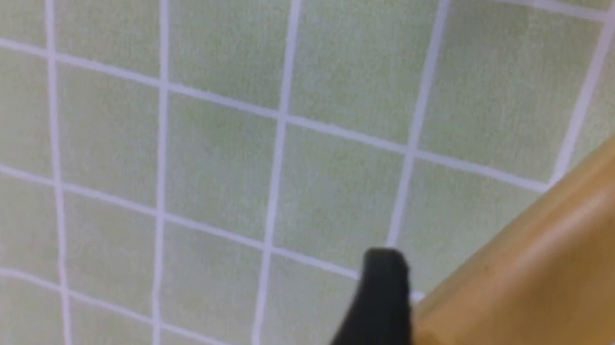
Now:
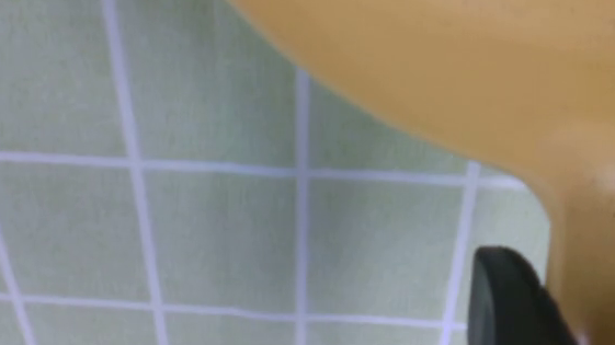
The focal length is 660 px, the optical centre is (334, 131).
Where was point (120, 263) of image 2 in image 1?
[360, 234]
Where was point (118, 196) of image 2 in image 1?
[383, 173]
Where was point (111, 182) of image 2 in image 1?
[381, 159]
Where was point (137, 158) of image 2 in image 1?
[412, 142]
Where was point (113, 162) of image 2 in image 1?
[390, 141]
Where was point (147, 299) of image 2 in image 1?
hidden
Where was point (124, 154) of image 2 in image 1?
[402, 137]
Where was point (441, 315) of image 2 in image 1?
out of view
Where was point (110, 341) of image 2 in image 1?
[323, 306]
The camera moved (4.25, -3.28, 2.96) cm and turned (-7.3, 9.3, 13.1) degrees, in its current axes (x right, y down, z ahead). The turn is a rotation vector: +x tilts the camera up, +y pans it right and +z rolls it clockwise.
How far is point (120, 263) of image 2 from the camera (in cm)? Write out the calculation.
Same point in image 1: (360, 234)
Lens distortion: small
Without the rotation = (360, 234) rotated by (7.3, -9.3, -13.1) degrees = (267, 154)
Shift in x = 267 − 120 = 147 px
Pixels from centre = 267 − 334 = -67 px
Depth = (focal length × move right − pixels from centre × move ahead) / shift = (660 × 4.25 − (-67) × 2.96) / 147 = (2805 − (-198.32)) / 147 = 3003.32 / 147 = 20.4 cm
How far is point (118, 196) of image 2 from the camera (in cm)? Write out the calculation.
Same point in image 1: (383, 173)
Lens distortion: small
Without the rotation = (383, 173) rotated by (7.3, -9.3, -13.1) degrees = (275, 89)
Shift in x = 275 − 118 = 157 px
Pixels from centre = 275 − 334 = -59 px
Depth = (focal length × move right − pixels from centre × move ahead) / shift = (660 × 4.25 − (-59) × 2.96) / 157 = (2805 − (-174.64)) / 157 = 2979.64 / 157 = 19.0 cm
